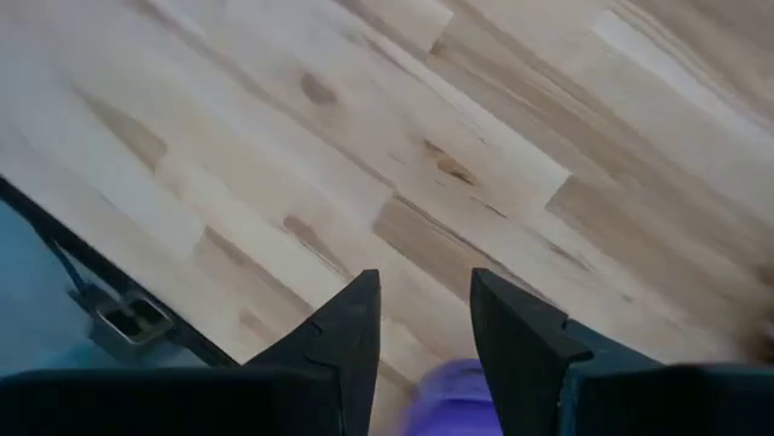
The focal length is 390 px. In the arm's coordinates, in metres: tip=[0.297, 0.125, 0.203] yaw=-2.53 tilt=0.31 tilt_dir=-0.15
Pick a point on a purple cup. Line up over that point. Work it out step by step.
Purple cup: pixel (454, 394)
Where the gripper would land: (468, 204)
Offset right in the image ≈ -0.002 m
Offset up in the image ≈ -0.122 m
Image right, in the arm's axes = (cos(yaw), sin(yaw)) = (cos(-2.53), sin(-2.53)) = (-0.819, -0.574)
Image up, in the arm's axes = (-sin(yaw), cos(yaw)) = (0.574, -0.819)
Move = offset right × image right + offset up × image up = -0.002 × (-0.819, -0.574) + (-0.122) × (0.574, -0.819) = (-0.068, 0.101) m
Target = tip + move = (0.297, 0.125) + (-0.068, 0.101) = (0.229, 0.226) m
Distance to move = √((-0.068)² + 0.101²) = 0.122 m
Lined up already (within 0.02 m)? 0.122 ≥ 0.02, so no
